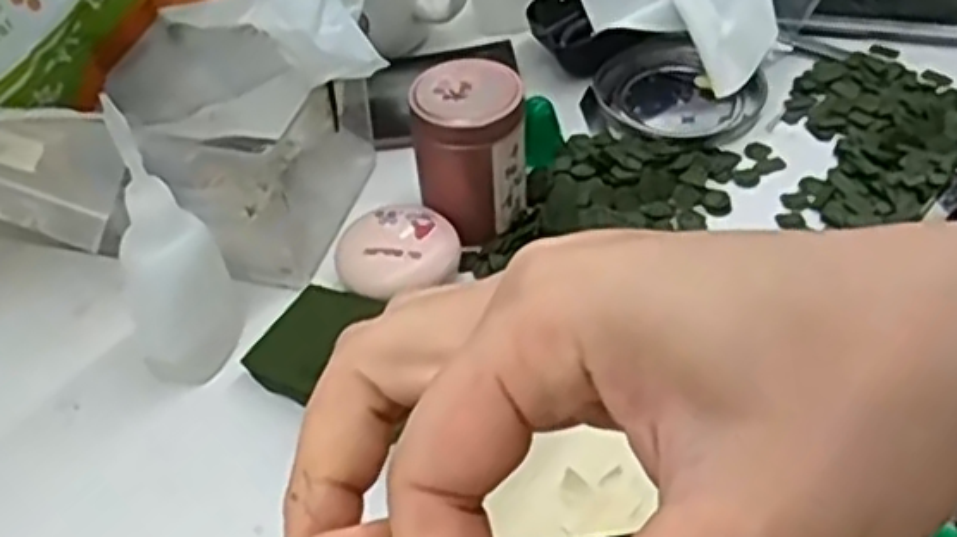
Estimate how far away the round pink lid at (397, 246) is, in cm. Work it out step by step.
Edges: (334, 252), (461, 252)
Physical span ≈ 5.0 cm
Apparent span = 461 − 334 = 127 px
Focal length ≈ 1010 px
Depth = focal length × physical span / apparent span = 1010 × 5.0 / 127 = 39.8 cm
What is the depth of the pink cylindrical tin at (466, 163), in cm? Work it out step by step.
Edges: (466, 58), (478, 245)
Physical span ≈ 7.7 cm
Apparent span = √((478 − 466)² + (245 − 58)²) = 187 px
Depth = focal length × physical span / apparent span = 1010 × 7.7 / 187 = 41.6 cm
